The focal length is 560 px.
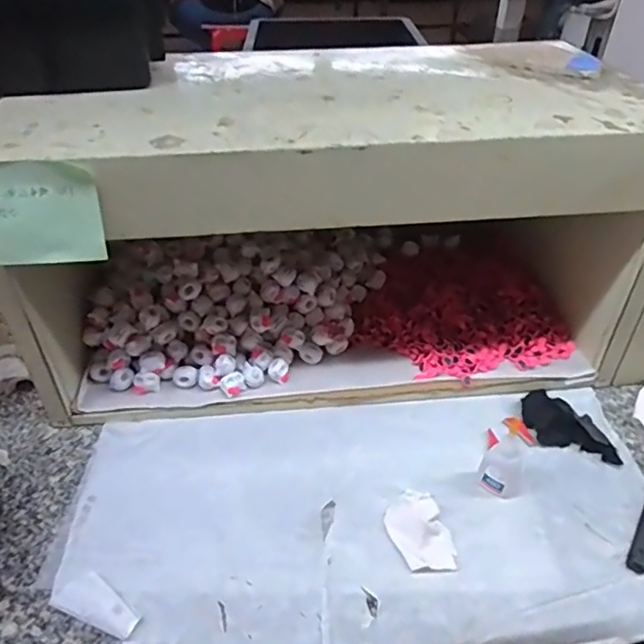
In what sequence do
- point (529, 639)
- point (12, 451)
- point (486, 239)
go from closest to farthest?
point (529, 639) < point (12, 451) < point (486, 239)

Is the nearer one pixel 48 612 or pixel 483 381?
pixel 48 612

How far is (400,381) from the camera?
1.968ft

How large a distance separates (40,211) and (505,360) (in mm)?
475

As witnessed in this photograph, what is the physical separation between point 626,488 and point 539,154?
1.028ft

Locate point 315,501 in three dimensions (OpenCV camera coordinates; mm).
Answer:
(-6, 159, 493)

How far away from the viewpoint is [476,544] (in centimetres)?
46.3

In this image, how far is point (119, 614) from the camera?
41.9 cm

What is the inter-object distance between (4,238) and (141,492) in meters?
0.246

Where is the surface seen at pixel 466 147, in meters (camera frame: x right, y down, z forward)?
(0.110, -0.133, 0.424)

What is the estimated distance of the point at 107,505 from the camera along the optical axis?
49.7 cm

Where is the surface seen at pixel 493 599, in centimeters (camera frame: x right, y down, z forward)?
(13.2, 21.4, 42.8)

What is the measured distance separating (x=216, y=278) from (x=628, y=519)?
46.7 centimetres

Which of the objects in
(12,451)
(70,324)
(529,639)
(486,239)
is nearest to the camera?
(529,639)

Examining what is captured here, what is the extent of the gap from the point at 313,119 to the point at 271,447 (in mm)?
302

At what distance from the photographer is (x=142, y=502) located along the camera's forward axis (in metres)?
0.496

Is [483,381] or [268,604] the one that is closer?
[268,604]

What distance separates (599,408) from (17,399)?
2.056ft

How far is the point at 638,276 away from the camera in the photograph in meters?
0.523

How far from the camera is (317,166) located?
0.422 metres

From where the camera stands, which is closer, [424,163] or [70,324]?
[424,163]

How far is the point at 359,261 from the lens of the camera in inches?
27.90

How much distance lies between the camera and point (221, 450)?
537mm
